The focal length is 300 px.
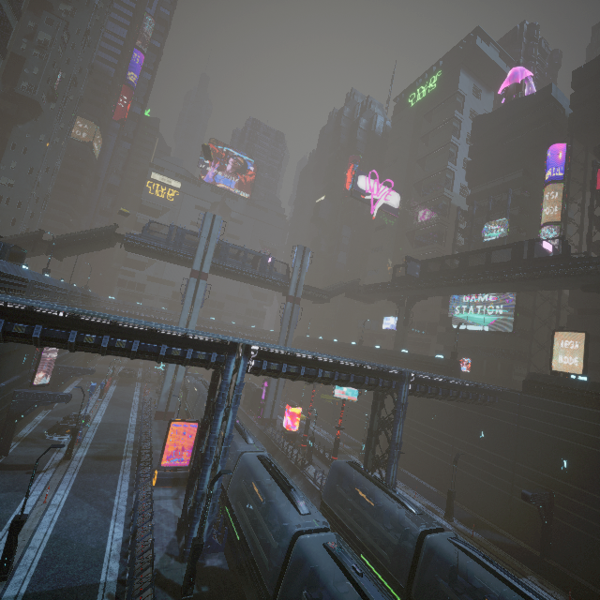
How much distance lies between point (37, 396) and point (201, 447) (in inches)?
607

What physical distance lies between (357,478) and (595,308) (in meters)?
33.7

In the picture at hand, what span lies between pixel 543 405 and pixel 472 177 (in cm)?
3956

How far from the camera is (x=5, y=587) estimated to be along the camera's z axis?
42.5ft

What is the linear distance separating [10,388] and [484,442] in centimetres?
4087

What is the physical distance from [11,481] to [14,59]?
210 feet

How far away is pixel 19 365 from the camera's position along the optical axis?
23156mm

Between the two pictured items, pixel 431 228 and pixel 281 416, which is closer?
pixel 281 416

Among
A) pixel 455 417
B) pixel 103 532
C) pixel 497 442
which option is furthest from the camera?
pixel 455 417

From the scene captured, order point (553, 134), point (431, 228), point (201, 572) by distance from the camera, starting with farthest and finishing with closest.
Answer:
point (431, 228), point (553, 134), point (201, 572)

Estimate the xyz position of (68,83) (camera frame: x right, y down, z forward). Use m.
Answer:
(-40.42, -37.79, 52.47)

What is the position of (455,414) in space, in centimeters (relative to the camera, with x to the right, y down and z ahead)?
(1697, 1256, 3281)

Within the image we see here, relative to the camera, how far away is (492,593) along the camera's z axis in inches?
527

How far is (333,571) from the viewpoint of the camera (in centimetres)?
1311

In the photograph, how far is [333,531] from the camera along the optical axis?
64.7 feet

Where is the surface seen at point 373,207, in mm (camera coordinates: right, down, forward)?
(16743, -21008, 68250)

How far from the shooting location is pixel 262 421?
4278 cm

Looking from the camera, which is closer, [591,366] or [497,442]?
[497,442]

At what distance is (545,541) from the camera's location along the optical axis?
2347 cm

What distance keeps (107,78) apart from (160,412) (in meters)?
90.5

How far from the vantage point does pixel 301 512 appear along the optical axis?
13.9 m

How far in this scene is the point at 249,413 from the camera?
4778 cm

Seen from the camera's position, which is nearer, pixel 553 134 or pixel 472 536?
pixel 472 536
